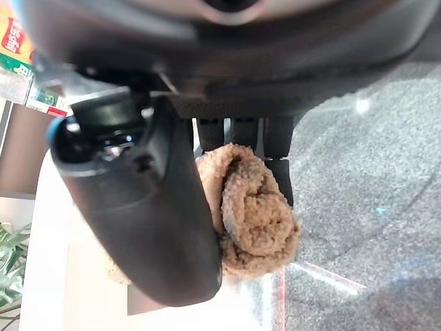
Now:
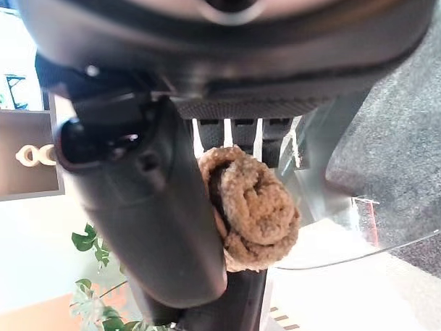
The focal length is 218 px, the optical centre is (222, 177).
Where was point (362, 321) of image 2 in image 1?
out of view
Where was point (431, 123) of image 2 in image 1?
[334, 206]
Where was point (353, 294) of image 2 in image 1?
out of view
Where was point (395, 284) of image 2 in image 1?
out of view
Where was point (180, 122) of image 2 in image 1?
on the gripper
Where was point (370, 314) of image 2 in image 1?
out of view
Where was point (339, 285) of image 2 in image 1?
out of view
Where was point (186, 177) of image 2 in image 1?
on the gripper
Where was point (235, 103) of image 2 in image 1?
on the gripper
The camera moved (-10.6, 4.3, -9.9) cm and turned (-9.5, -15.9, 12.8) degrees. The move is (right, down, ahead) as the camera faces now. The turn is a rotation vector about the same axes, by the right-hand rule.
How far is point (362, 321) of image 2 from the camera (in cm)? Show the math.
Match in image 1: out of view, so can't triangulate
Depth ~ 66.1 cm
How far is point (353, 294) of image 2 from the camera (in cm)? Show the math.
Match in image 1: out of view, so can't triangulate
Depth ~ 67.9 cm
